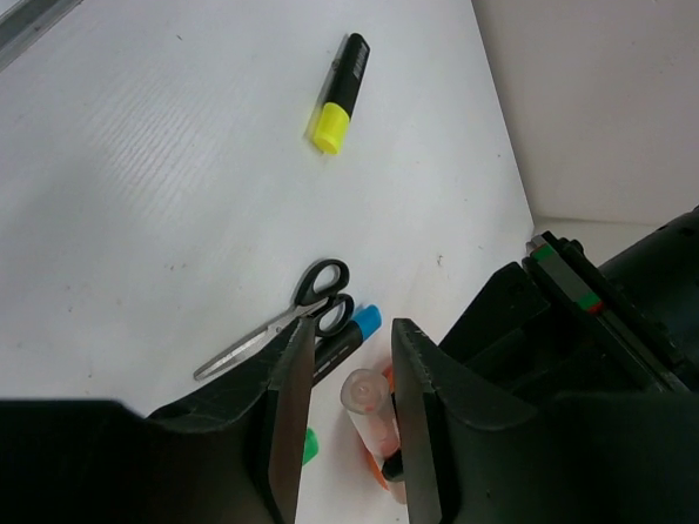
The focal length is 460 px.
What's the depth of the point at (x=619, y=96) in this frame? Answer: 630 mm
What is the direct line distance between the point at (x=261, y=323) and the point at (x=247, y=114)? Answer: 144 mm
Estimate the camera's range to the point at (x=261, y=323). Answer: 332 mm
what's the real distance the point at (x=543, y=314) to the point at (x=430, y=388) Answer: 85 mm
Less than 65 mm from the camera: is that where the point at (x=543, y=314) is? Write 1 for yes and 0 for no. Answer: 0
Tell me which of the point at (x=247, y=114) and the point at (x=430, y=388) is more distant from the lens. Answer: the point at (x=247, y=114)
